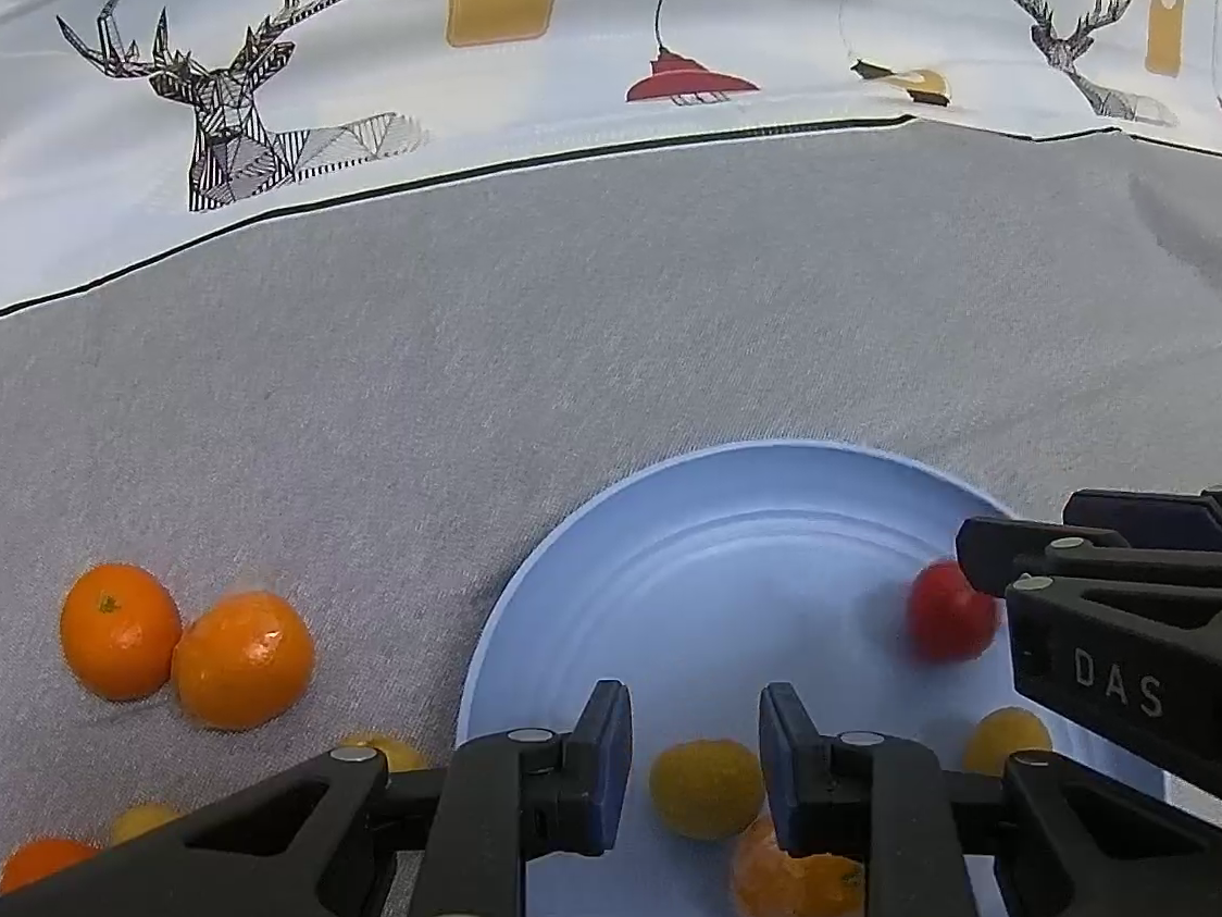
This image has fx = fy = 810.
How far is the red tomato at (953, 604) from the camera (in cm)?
24.3
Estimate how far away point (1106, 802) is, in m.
0.081
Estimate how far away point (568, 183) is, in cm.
35.2
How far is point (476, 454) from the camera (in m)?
0.264
